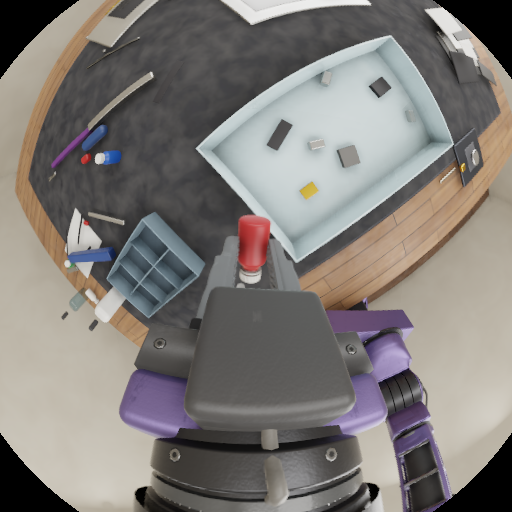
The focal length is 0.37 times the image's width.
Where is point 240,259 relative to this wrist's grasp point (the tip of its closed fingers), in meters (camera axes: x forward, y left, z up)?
(0.001, 0.011, -0.012)

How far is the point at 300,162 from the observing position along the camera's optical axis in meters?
0.292

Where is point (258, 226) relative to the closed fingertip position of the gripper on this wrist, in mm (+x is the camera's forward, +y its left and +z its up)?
(-19, -5, 15)

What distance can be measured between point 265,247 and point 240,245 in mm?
22

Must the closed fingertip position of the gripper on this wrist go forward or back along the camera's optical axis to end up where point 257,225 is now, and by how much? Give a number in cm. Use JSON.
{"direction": "back", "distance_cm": 1.9}

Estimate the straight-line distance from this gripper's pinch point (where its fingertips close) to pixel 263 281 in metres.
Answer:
0.258

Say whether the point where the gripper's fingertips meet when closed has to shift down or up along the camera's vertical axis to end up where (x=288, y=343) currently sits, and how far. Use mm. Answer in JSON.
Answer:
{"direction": "down", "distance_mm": 27}

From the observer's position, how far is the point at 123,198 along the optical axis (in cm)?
33.4

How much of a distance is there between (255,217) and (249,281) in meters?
0.061

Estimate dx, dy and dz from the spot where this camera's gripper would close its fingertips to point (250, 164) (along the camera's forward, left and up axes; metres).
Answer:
(0.131, 0.007, 0.150)

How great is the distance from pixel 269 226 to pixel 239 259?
0.041m

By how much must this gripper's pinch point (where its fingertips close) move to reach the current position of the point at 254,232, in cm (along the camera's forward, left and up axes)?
(-1.7, -0.1, 1.0)

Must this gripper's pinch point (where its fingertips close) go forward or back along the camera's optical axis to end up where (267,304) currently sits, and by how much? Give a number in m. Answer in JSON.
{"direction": "back", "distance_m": 0.123}

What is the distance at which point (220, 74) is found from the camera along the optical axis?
218mm

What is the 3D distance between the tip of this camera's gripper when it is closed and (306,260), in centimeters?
24.4

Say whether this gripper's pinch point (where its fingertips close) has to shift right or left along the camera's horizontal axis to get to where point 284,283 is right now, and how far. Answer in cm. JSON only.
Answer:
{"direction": "right", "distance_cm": 1.9}

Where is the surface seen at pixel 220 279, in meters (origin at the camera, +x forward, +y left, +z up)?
(0.105, 0.020, -0.013)

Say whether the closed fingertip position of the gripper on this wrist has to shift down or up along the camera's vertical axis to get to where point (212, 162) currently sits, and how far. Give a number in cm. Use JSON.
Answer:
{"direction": "up", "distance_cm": 12.5}

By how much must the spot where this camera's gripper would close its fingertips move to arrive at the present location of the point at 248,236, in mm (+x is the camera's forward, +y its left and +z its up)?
(-14, 4, 7)

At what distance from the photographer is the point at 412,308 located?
3.375 feet
